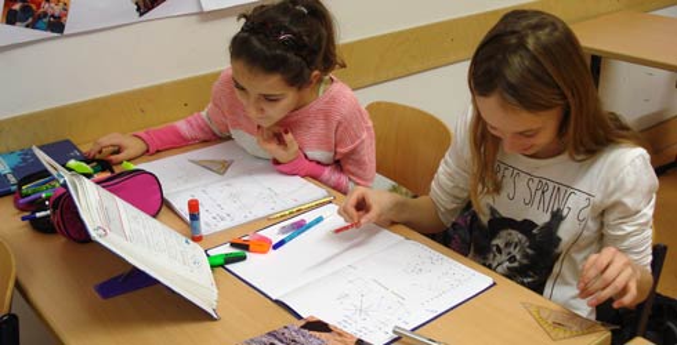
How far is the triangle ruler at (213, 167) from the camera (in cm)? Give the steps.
Edges: (189, 160), (233, 162)
Real size parallel to the image plane ≈ 10.7 cm
Size in the image = √((233 - 189)² + (162 - 160)²) = 44 px
Focal length ≈ 680 px
Depth = focal length · real size / size in the image = 680 · 10.7 / 44 = 165.4 cm
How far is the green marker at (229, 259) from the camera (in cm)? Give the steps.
Edges: (208, 261), (247, 256)
Real size parallel to the image plane ≈ 7.1 cm
Size in the image = √((247 - 208)² + (261 - 256)²) = 39 px
Depth = focal length · real size / size in the image = 680 · 7.1 / 39 = 123.8 cm
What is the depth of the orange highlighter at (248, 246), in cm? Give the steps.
Edges: (230, 245), (271, 247)
Real size parallel to the image plane ≈ 7.5 cm
Size in the image = √((271 - 230)² + (247 - 245)²) = 41 px
Depth = focal length · real size / size in the image = 680 · 7.5 / 41 = 124.4 cm
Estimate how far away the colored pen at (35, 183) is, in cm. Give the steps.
Edges: (21, 188), (53, 178)
Real size parallel to the image plane ≈ 7.4 cm
Size in the image = √((53 - 21)² + (188 - 178)²) = 34 px
Depth = focal length · real size / size in the image = 680 · 7.4 / 34 = 148.0 cm
